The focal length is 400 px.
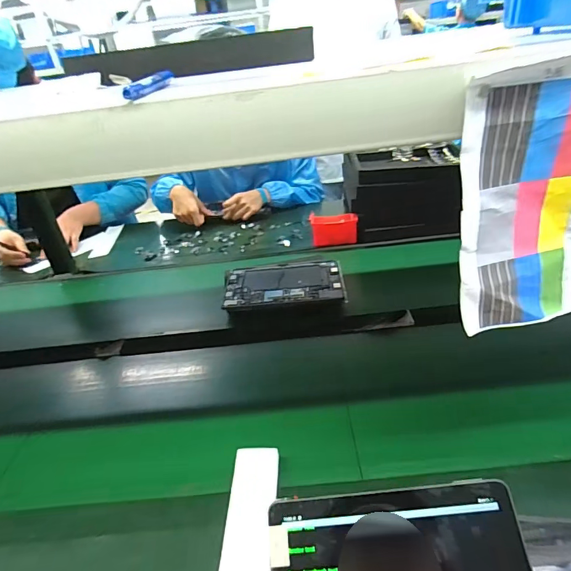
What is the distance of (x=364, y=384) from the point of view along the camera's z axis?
70.0 cm

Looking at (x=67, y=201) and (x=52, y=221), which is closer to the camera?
(x=52, y=221)

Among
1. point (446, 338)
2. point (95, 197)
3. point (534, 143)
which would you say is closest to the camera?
point (534, 143)

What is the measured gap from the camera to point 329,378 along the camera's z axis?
719 mm

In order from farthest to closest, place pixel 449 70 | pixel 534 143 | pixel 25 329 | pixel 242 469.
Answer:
1. pixel 25 329
2. pixel 242 469
3. pixel 534 143
4. pixel 449 70

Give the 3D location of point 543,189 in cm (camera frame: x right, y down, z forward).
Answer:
(19.9, -7.4, 31.0)

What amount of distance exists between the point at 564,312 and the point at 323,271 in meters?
0.592

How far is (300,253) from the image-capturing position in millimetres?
1059

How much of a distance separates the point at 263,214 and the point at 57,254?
0.609 m

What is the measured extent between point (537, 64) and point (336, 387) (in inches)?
22.06

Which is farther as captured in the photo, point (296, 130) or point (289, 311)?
point (289, 311)

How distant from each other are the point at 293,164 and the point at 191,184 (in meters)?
0.372

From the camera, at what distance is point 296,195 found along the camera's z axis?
1.331 metres

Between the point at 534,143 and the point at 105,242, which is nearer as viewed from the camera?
the point at 534,143

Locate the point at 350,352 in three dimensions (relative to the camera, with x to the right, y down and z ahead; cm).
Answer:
(11.9, 12.1, 73.3)

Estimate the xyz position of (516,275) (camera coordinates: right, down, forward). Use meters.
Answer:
(0.189, -0.008, 0.329)

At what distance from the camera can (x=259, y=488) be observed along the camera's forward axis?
493 millimetres

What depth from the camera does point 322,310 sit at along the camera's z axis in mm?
839

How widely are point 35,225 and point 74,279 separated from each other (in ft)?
0.527

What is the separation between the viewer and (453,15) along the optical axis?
1.929 feet

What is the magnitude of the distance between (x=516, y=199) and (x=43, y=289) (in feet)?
3.559

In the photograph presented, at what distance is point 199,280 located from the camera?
1090 millimetres

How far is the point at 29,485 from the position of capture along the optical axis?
1.826ft
